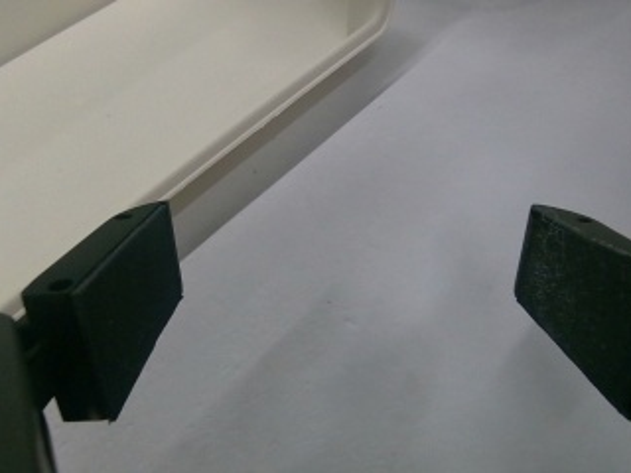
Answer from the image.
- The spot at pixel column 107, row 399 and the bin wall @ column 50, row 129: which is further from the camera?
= bin wall @ column 50, row 129
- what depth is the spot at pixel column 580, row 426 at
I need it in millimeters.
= 110
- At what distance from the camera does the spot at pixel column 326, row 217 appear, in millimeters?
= 159
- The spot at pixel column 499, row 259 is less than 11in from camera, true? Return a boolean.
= true
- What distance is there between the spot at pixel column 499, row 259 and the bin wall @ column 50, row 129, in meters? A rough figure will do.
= 0.22
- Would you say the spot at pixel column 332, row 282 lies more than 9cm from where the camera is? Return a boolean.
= true
